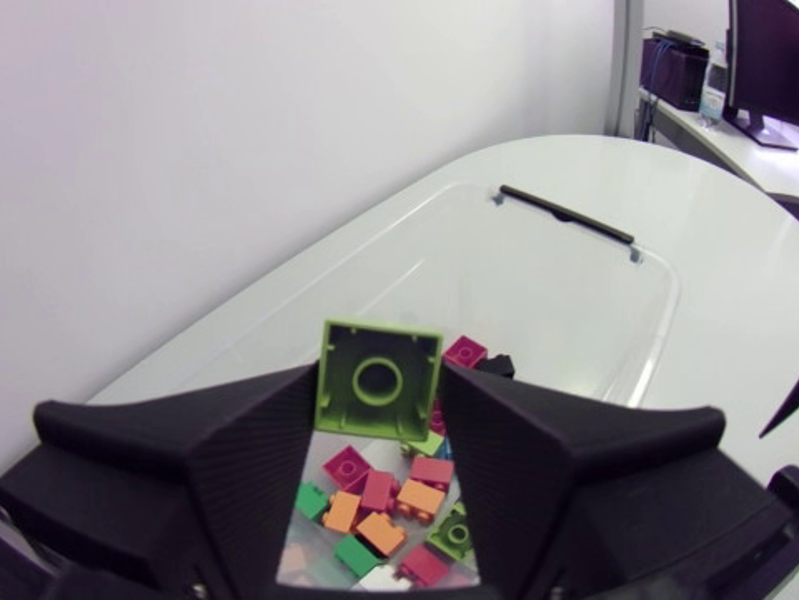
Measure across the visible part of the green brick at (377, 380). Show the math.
Real size ≈ 3.1 cm
Endpoints: (371, 435), (384, 325)
Apparent size = √((384 - 371)² + (435 - 325)²) = 111 px
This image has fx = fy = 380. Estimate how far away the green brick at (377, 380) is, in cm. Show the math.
Depth = focal length × real size / apparent size = 380 × 3.1 / 111 = 10.6 cm
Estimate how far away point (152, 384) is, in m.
0.391
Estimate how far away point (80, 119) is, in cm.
27.2
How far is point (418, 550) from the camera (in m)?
0.210
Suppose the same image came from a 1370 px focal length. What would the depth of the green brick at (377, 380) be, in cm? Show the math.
Depth = focal length × real size / apparent size = 1370 × 3.1 / 111 = 38.3 cm
